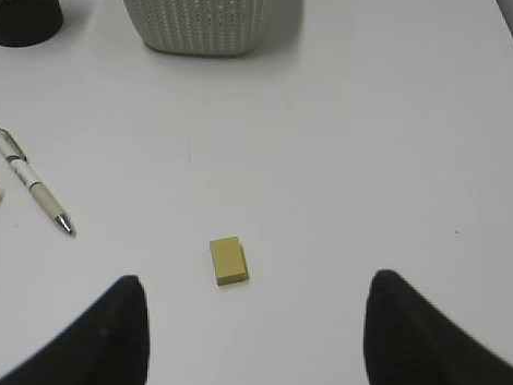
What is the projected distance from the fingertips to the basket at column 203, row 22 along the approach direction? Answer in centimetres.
about 41.4 centimetres
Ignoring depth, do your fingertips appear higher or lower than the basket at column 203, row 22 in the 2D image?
lower
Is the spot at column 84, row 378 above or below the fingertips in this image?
below
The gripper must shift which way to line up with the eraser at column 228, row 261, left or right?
left
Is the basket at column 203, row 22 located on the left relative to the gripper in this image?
yes
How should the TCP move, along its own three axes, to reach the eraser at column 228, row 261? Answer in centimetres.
1.8 centimetres left, 11.9 centimetres down and 22.6 centimetres forward
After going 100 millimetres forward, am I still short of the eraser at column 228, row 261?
yes
